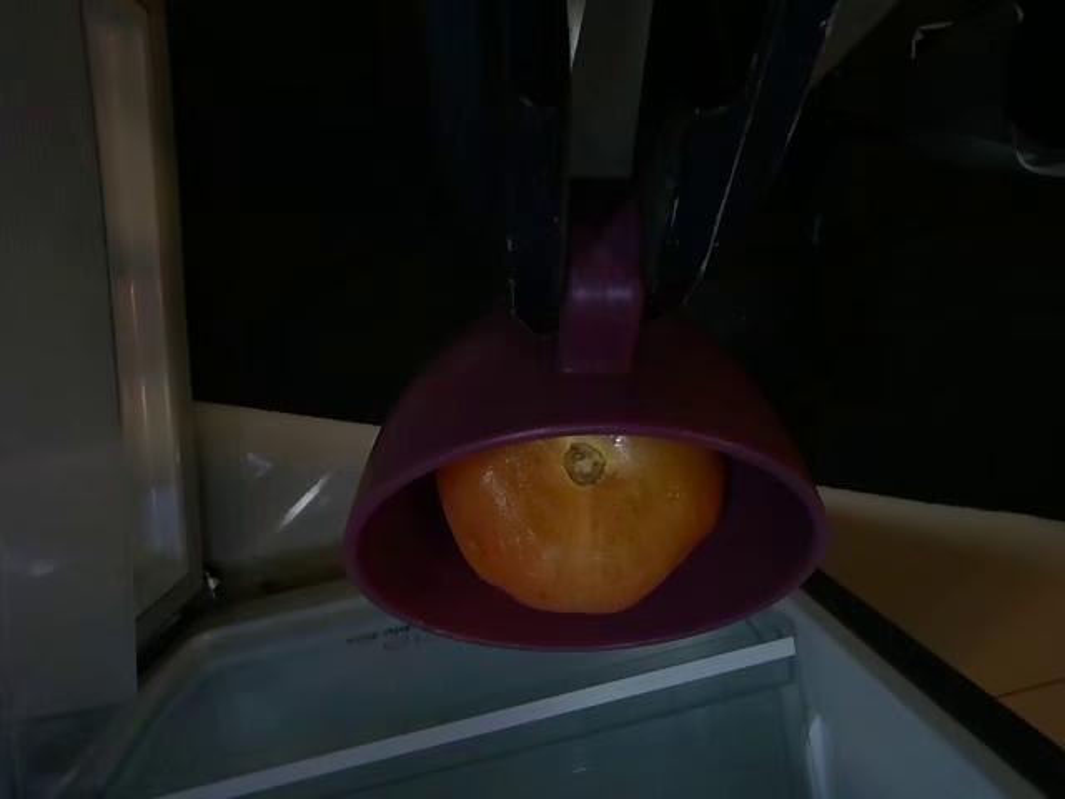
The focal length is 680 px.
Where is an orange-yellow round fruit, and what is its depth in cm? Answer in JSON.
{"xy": [574, 523], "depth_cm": 12.5}
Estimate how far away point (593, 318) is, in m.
0.084
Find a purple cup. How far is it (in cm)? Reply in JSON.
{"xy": [616, 375], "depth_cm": 9.7}
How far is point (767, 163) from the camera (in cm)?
6.9
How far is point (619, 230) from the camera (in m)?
0.084
